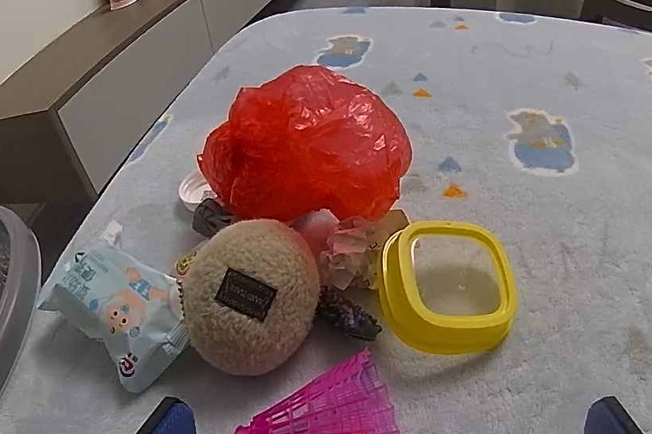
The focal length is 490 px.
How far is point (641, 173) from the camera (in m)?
0.328
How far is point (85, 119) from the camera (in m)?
0.669
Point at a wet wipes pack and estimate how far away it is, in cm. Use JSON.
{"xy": [115, 307], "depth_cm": 22.1}
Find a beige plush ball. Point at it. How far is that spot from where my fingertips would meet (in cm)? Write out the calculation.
Where the fingertips would meet: pixel (394, 415), depth ≈ 12.9 cm
Beige plush ball: pixel (250, 295), depth ≈ 21.0 cm
Ahead = object depth − fingertip depth = 21.0 − 12.9 = 8.1 cm
Right of the fingertips ≈ -6.3 cm
Down from the fingertips ≈ -3.0 cm
Distance = √(ahead² + right² + down²) = √(8.1² + (-6.3)² + (-3.0)²) = 10.7 cm
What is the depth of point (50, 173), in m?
0.685
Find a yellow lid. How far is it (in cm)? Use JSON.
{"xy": [448, 287], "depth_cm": 26.7}
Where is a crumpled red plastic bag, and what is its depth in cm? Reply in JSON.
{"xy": [309, 149], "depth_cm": 21.6}
